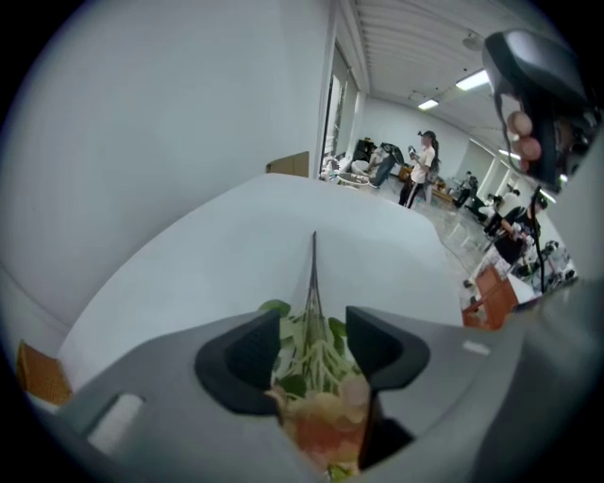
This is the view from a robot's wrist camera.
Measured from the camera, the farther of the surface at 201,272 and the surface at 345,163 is the surface at 345,163.
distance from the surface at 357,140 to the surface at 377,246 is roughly 5247 millimeters
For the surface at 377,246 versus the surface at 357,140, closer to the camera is the surface at 377,246.
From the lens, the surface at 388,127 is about 3483 millimeters away.
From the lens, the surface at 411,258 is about 237 millimeters away.
